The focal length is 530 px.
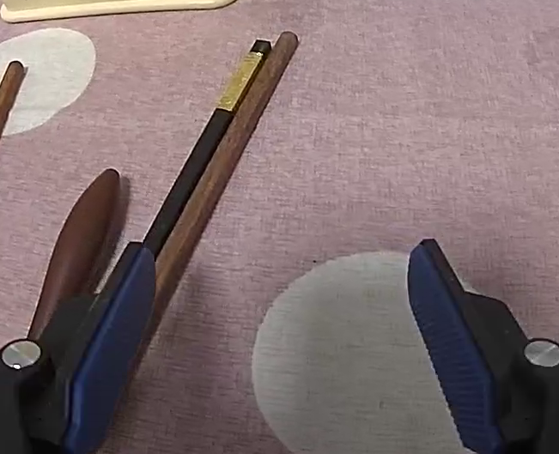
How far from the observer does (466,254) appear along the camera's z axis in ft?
0.507

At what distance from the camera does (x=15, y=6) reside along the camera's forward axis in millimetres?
230

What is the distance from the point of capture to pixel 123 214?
0.171 metres

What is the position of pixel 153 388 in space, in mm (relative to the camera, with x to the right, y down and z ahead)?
(-35, 47, 141)

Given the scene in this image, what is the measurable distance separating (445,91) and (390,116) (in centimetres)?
2.6

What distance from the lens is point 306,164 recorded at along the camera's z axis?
0.578 ft

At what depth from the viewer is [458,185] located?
0.167 meters

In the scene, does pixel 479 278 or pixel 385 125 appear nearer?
pixel 479 278

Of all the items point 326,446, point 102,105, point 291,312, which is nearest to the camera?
point 326,446

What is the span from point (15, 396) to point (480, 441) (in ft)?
0.234

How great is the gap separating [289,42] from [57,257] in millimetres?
122

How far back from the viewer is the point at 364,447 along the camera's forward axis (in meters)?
0.129

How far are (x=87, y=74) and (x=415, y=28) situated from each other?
0.143 meters

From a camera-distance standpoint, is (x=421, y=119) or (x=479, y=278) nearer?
(x=479, y=278)

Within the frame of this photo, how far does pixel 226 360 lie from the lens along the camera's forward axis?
0.475 ft

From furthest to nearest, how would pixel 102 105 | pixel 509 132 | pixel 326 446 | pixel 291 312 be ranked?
pixel 102 105 → pixel 509 132 → pixel 291 312 → pixel 326 446

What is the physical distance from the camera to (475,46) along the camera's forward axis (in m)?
0.199

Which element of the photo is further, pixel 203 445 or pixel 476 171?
pixel 476 171

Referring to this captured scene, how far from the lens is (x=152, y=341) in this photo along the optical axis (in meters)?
0.148

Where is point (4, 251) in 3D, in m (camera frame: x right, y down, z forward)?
(-0.095, 0.012, 0.167)

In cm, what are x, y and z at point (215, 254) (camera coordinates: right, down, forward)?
(-1.9, 0.9, 16.2)

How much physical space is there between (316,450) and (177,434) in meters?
0.037

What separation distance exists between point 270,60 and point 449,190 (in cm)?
8.5
